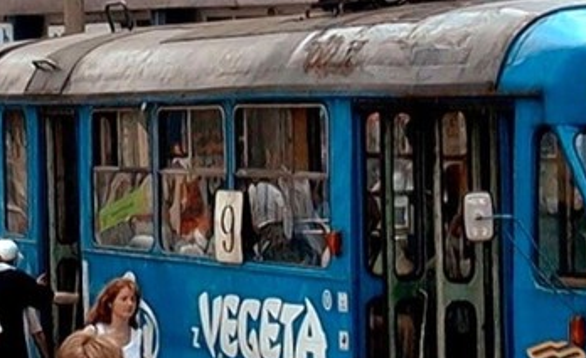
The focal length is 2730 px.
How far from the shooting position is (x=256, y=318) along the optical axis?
14.7 m

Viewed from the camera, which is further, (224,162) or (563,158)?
(224,162)

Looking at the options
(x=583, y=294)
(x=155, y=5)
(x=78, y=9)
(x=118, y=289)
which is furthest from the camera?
(x=155, y=5)

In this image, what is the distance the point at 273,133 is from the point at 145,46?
95.7 inches

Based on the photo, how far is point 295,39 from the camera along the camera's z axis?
14.8 meters

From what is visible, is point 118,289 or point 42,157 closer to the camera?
point 118,289

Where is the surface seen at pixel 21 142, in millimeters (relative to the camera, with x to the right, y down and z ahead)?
(-1846, -253, 18494)

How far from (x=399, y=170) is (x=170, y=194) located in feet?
8.52

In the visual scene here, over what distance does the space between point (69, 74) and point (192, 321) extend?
270 centimetres

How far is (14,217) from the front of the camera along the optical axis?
60.7 feet

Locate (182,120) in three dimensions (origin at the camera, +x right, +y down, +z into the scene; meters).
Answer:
(-0.64, -0.34, 15.77)

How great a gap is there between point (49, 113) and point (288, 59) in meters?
3.59

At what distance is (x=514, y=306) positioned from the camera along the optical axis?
12.6m

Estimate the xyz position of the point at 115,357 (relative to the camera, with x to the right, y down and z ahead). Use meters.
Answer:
(-0.47, 0.47, 7.17)

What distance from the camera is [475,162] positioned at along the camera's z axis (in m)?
13.1

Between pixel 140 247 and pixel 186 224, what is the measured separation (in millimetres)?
686

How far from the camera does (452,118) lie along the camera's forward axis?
1331cm

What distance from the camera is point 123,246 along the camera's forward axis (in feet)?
54.2

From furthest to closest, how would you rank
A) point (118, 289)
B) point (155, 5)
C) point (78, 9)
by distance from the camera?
point (155, 5)
point (78, 9)
point (118, 289)

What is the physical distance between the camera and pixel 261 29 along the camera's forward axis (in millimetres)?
15654

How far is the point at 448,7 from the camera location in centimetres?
1386

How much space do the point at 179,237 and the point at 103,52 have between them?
2040mm

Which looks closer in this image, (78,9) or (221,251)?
(221,251)
